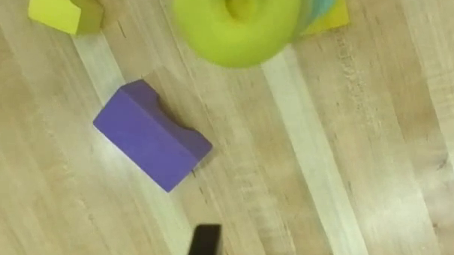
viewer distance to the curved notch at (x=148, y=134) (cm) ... 39
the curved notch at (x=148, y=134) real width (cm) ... 4
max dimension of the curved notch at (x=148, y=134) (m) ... 0.08
